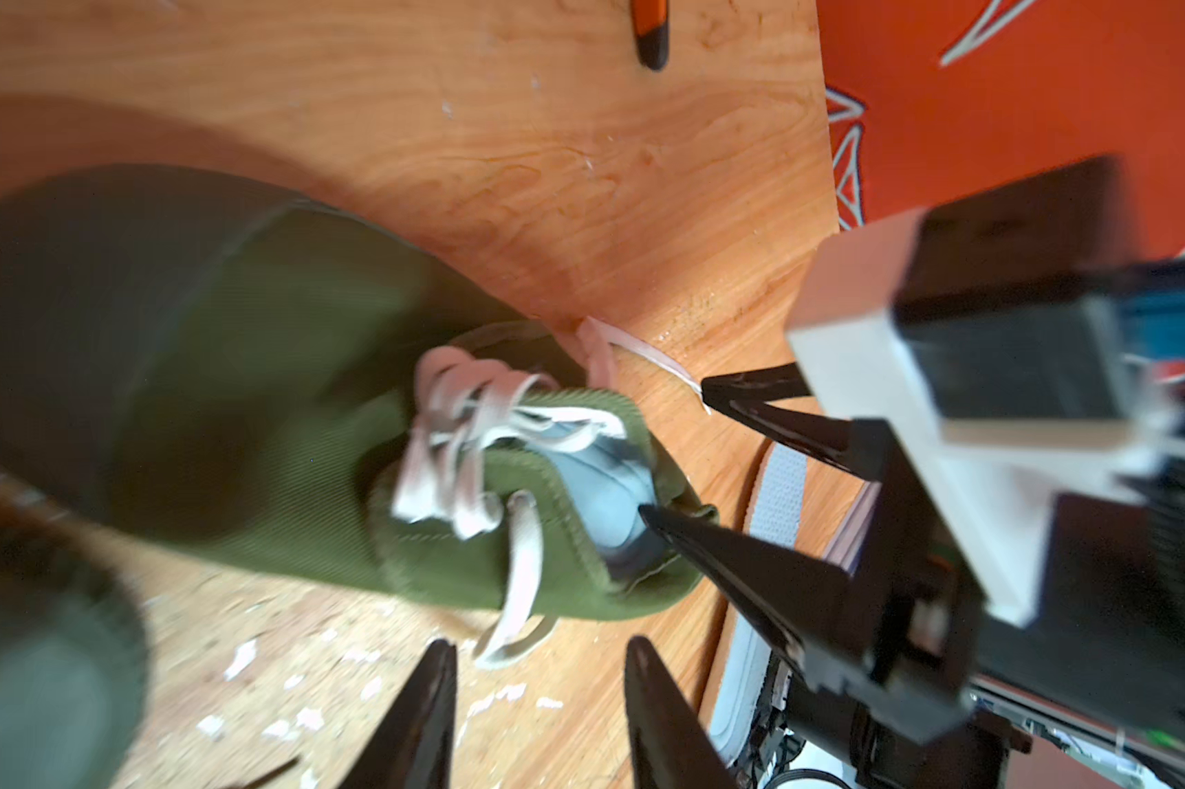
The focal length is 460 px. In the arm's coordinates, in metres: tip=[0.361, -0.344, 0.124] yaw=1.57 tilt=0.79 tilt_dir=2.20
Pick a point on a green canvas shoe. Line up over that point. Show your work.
Green canvas shoe: at (152, 304)
Spot straight below the gripper: (366, 534)
Error right in the image: about -0.060 m
Error up in the image: about 0.071 m
Image right, in the arm's axes = (cos(yaw), sin(yaw)) = (cos(1.57), sin(1.57)) = (0.001, 1.000)
Image up, in the arm's axes = (-sin(yaw), cos(yaw)) = (-1.000, 0.001)
Move = error right * image right + error up * image up = -0.060 * (0.001, 1.000) + 0.071 * (-1.000, 0.001) = (-0.071, -0.060) m
Goal = tip + move = (0.361, -0.344) + (-0.071, -0.060) = (0.290, -0.404) m
Length of the move = sqrt((-0.071)^2 + (-0.060)^2) = 0.093 m
Lined up to begin with (within 0.02 m)? 0.093 >= 0.02, so no
